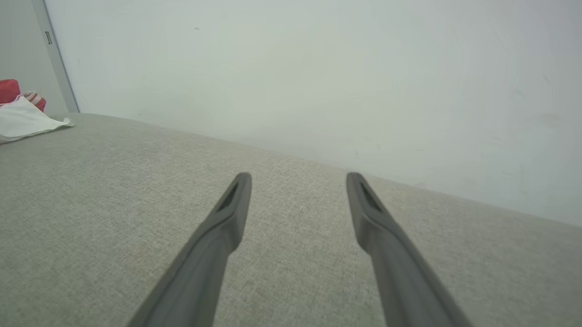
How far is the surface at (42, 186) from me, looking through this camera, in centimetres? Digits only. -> 22.2
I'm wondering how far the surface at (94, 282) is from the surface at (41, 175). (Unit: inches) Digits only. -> 7.3
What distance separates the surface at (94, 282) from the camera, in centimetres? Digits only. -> 13.6
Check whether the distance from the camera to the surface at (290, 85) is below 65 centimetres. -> yep
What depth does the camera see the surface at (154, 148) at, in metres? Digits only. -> 0.317
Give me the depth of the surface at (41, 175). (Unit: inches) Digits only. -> 9.5
